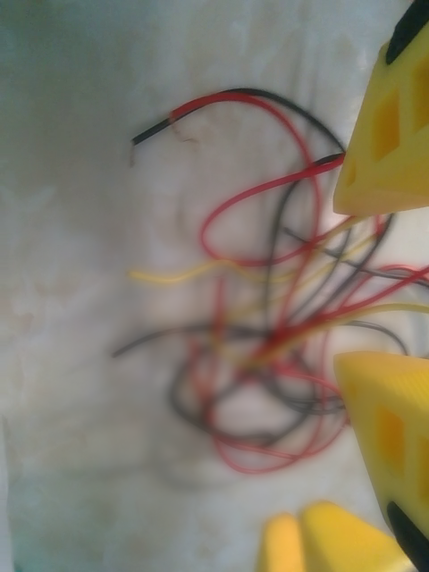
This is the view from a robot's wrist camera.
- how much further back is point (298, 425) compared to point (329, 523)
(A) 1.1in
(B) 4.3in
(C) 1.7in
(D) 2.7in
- (B)
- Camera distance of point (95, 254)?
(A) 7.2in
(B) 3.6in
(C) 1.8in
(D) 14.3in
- (A)
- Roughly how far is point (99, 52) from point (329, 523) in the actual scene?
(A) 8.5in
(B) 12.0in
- (A)
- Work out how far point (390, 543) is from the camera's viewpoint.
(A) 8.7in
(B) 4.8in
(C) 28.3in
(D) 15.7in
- (B)
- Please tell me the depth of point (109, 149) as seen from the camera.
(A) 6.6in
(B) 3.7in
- (A)
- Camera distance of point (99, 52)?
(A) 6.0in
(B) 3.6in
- (A)
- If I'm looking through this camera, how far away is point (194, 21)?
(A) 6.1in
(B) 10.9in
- (A)
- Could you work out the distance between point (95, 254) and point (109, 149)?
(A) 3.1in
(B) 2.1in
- (B)
